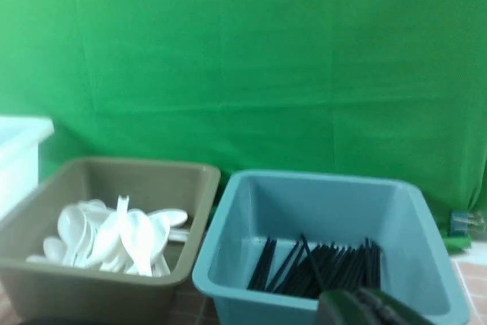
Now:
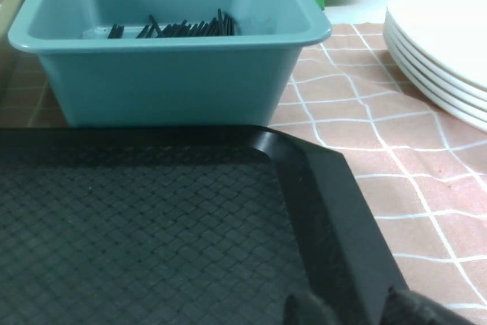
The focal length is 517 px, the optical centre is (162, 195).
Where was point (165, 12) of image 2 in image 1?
[315, 231]
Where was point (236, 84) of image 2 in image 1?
out of view
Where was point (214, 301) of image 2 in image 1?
out of view
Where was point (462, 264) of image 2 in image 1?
out of view
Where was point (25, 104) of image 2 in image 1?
[190, 312]
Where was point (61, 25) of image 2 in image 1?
[228, 251]
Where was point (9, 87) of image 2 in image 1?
[179, 291]
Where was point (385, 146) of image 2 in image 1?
out of view
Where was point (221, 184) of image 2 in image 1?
out of view
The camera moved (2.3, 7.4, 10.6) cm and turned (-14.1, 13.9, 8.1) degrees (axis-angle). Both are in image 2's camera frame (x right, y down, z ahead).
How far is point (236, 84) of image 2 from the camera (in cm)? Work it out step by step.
Match in image 1: out of view, so can't triangulate
Depth: about 38.9 cm
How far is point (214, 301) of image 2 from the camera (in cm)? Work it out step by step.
Match in image 1: out of view, so can't triangulate
Depth: about 28.7 cm
